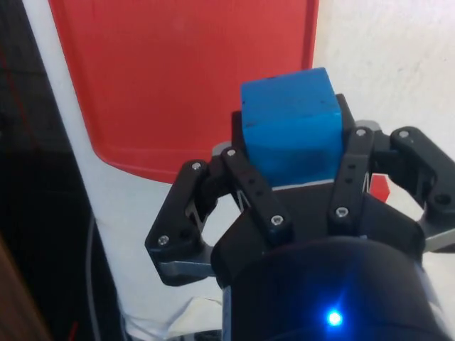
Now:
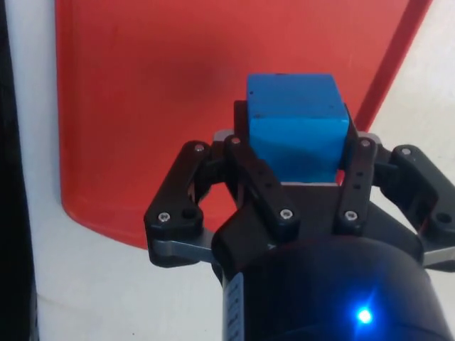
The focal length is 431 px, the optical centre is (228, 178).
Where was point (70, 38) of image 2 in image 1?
[65, 16]
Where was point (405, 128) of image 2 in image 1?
[355, 46]
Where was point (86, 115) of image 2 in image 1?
[92, 75]
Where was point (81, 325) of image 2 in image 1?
[139, 259]
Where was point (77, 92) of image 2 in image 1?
[81, 57]
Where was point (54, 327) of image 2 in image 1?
[120, 261]
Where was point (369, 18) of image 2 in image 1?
out of view
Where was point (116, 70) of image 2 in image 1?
[102, 35]
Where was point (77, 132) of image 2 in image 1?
[89, 90]
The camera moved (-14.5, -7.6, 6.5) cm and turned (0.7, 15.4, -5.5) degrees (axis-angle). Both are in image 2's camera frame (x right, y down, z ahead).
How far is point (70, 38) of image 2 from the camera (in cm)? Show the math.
Match in image 1: (65, 16)
Lens distortion: small
With the camera's turn undone = (65, 16) rotated by (-0.7, -15.4, 5.5) degrees = (-65, -25)
Shift in x = -65 − 70 = -135 px
Pixels from centre = -65 − 228 = -293 px
Depth = (focal length × move right − pixels from centre × move ahead) ÷ shift = (431 × (-14.5) − (-293) × 6.5) ÷ (-135) = (-6249.5 − (-1904.5)) ÷ (-135) = -4345 ÷ (-135) = 32.2 cm
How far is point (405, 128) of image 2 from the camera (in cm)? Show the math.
Match in image 1: (355, 46)
Lens distortion: small
With the camera's turn undone = (355, 46) rotated by (-0.7, -15.4, 5.5) degrees = (247, 64)
Shift in x = 247 − 405 = -158 px
Pixels from centre = 247 − 228 = 19 px
Depth = (focal length × move right − pixels from centre × move ahead) ÷ shift = (431 × (-14.5) − 19 × 6.5) ÷ (-158) = (-6249.5 − 123.5) ÷ (-158) = -6373 ÷ (-158) = 40.3 cm
